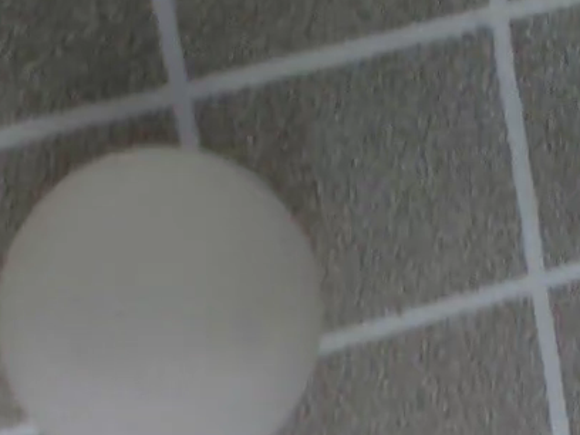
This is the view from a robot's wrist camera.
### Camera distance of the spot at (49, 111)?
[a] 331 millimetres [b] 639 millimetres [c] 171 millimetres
[c]

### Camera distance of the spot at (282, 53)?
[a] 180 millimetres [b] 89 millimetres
[a]

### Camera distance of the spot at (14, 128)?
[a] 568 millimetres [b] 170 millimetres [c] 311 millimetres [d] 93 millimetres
[b]

